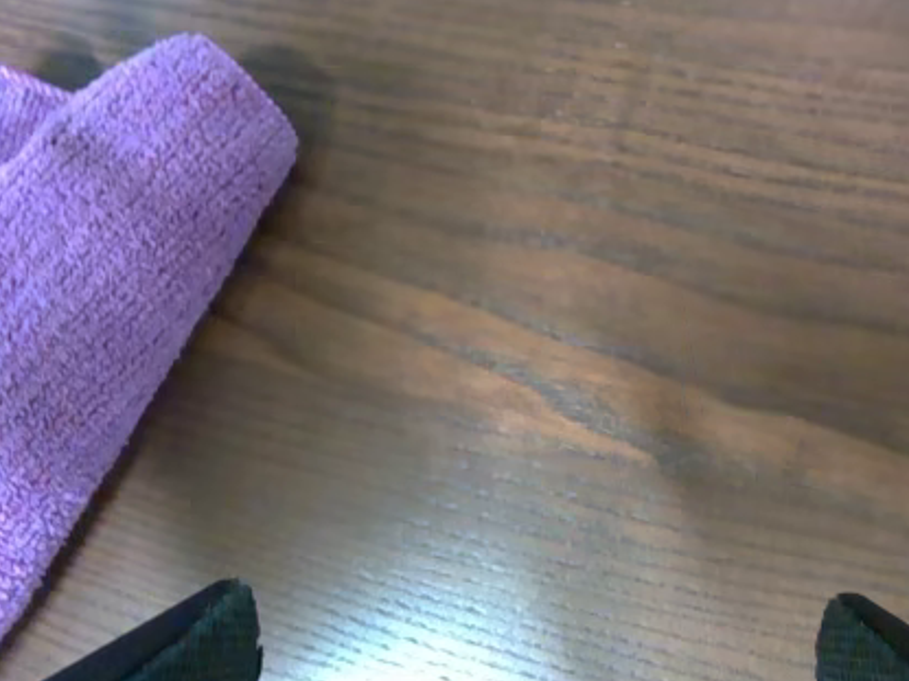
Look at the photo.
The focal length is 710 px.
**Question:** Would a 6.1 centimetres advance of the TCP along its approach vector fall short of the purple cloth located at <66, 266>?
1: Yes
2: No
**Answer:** 1

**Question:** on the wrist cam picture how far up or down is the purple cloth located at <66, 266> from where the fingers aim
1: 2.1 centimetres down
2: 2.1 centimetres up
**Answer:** 2

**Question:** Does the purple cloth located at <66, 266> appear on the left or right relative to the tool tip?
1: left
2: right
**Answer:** 1

